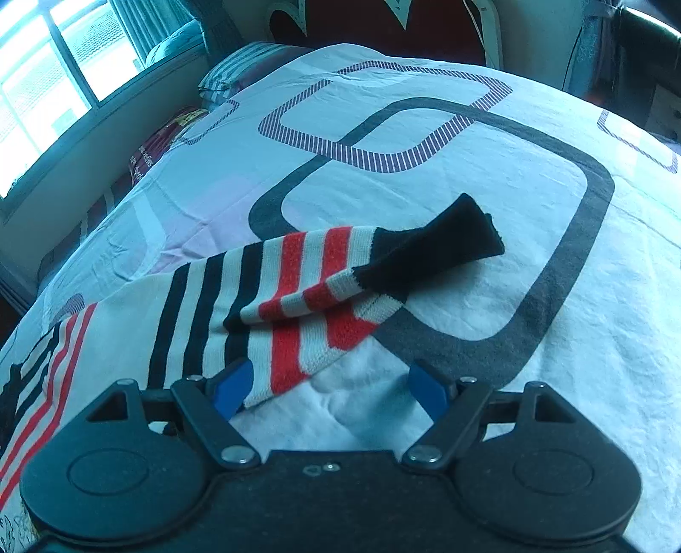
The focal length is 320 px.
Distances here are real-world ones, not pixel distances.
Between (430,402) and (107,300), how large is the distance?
0.321 meters

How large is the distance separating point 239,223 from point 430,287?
0.181m

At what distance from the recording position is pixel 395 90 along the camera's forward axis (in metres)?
0.338

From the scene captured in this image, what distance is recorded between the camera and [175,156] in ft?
1.382

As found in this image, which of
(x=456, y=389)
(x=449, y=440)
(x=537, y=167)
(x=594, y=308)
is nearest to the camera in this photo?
(x=449, y=440)

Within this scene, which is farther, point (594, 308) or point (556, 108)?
point (556, 108)

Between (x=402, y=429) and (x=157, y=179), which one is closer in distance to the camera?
(x=402, y=429)

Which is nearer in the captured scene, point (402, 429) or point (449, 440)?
point (449, 440)

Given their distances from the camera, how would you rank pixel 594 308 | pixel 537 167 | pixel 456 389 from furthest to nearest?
pixel 537 167 > pixel 594 308 > pixel 456 389

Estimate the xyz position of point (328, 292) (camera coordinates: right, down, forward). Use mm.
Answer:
(-3, 0, 173)

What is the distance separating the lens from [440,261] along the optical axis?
0.545 feet

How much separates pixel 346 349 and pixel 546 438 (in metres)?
0.127

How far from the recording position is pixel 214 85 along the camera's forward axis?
124.7 centimetres

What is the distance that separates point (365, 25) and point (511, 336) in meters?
1.466

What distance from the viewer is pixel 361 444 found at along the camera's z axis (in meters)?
0.145

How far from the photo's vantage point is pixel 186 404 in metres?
0.075

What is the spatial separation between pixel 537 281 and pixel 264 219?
218mm

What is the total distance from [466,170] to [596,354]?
0.170 metres

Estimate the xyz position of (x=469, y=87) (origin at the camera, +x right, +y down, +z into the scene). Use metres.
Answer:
(0.165, -0.250, 0.305)

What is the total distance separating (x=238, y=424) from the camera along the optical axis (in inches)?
6.58

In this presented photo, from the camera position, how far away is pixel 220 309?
0.220 metres

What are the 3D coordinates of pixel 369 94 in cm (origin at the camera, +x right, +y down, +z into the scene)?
(4.4, -25.1, 34.6)

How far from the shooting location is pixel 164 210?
0.339 meters
